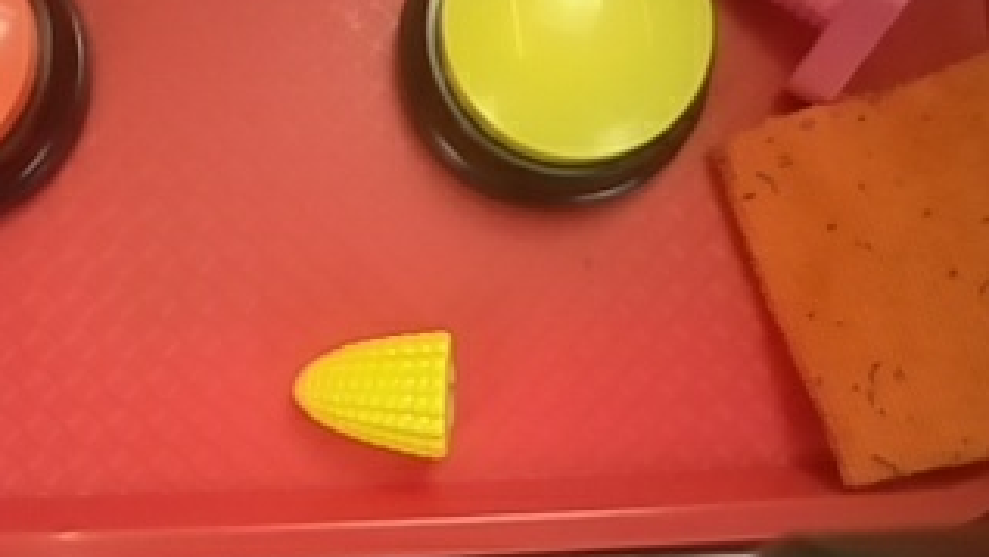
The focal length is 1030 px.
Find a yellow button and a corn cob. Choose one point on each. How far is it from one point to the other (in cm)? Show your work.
Yellow button: pixel (570, 32), depth: about 26.1 cm
Corn cob: pixel (380, 393), depth: about 26.8 cm
Difference in the image plane: about 10.4 cm
Depth difference = 26.8 - 26.1 = 0.7 cm
Total distance = sqrt(difference in the image plane^2 + depth difference^2) = sqrt(10.4^2 + 0.7^2) = 10.4 cm
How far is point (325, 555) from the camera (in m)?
0.272
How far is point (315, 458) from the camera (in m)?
0.287
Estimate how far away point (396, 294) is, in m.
0.290
